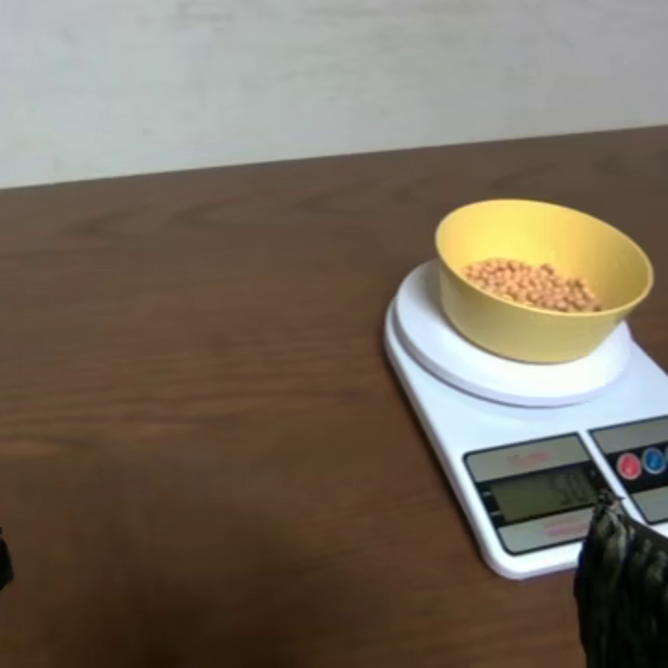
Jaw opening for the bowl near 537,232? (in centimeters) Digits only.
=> 11
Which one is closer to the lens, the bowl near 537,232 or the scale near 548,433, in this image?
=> scale
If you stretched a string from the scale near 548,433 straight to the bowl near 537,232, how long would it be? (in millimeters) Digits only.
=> 138
